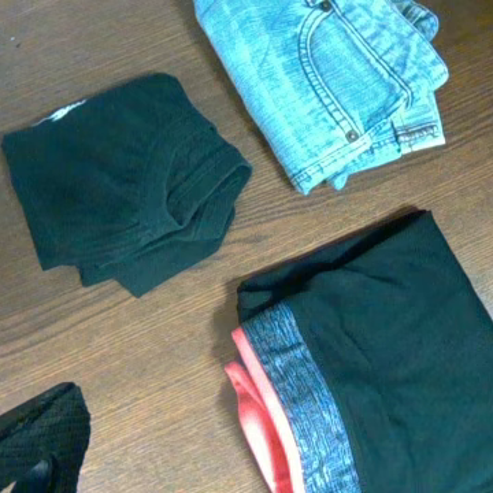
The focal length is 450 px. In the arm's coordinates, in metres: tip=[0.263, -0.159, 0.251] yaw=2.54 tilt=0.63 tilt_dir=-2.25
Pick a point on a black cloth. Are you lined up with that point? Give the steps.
Black cloth: pixel (403, 340)
Where the gripper would land, going straight down: (281, 356)
Gap right in the picture ≈ 0.092 m
Gap up in the picture ≈ 0.011 m
Picture right, in the arm's axes = (cos(yaw), sin(yaw)) = (cos(2.54), sin(2.54)) = (-0.824, 0.566)
Picture up, in the arm's axes = (-sin(yaw), cos(yaw)) = (-0.566, -0.824)
Move = gap right * picture right + gap up * picture up = 0.092 * (-0.824, 0.566) + 0.011 * (-0.566, -0.824) = (-0.082, 0.043) m
New position = tip + move = (0.263, -0.159) + (-0.082, 0.043) = (0.181, -0.116) m
Distance to move = sqrt((-0.082)^2 + 0.043^2) = 0.093 m
Lined up (within 0.02 m)? 0.093 >= 0.02, so no
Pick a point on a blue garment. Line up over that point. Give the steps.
Blue garment: pixel (336, 67)
Where the gripper would land, going straight down: (281, 356)
Gap right in the picture ≈ 0.041 m
Gap up in the picture ≈ 0.222 m
Picture right, in the arm's axes = (cos(yaw), sin(yaw)) = (cos(2.54), sin(2.54)) = (-0.824, 0.566)
Picture up, in the arm's axes = (-sin(yaw), cos(yaw)) = (-0.566, -0.824)
Move = gap right * picture right + gap up * picture up = 0.041 * (-0.824, 0.566) + 0.222 * (-0.566, -0.824) = (-0.159, -0.160) m
New position = tip + move = (0.263, -0.159) + (-0.159, -0.160) = (0.104, -0.319) m
Distance to move = sqrt((-0.159)^2 + (-0.160)^2) = 0.226 m
Lined up before moving (within 0.02 m)? 0.226 >= 0.02, so no
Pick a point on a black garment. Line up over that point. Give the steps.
Black garment: pixel (129, 173)
Where the gripper would land, going straight down: (281, 356)
Gap right in the picture ≈ -0.118 m
Gap up in the picture ≈ 0.135 m
Picture right, in the arm's axes = (cos(yaw), sin(yaw)) = (cos(2.54), sin(2.54)) = (-0.824, 0.566)
Picture up, in the arm's axes = (-sin(yaw), cos(yaw)) = (-0.566, -0.824)
Move = gap right * picture right + gap up * picture up = -0.118 * (-0.824, 0.566) + 0.135 * (-0.566, -0.824) = (0.021, -0.178) m
New position = tip + move = (0.263, -0.159) + (0.021, -0.178) = (0.284, -0.337) m
Distance to move = sqrt(0.021^2 + (-0.178)^2) = 0.179 m
Lined up before moving (within 0.02 m)? 0.179 >= 0.02, so no
